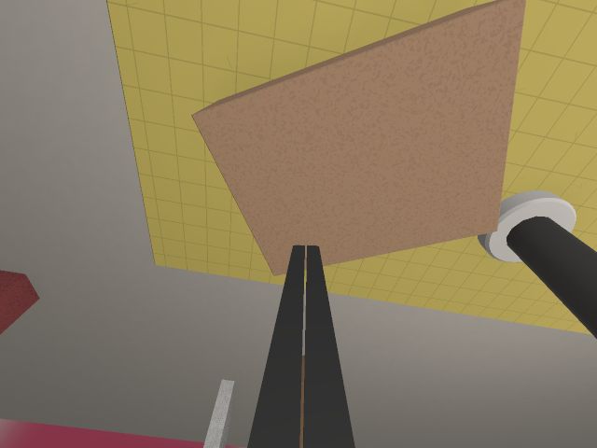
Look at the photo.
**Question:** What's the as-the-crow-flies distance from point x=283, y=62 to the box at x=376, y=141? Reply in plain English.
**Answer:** roughly 11.2 cm

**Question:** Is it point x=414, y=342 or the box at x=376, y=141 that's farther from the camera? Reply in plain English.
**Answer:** Point x=414, y=342, it's more distant.

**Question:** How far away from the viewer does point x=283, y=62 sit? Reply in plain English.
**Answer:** 22.5 cm.

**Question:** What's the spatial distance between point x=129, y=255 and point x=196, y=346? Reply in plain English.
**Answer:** Around 102.0 cm.

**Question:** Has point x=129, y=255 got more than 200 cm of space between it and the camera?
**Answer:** No.

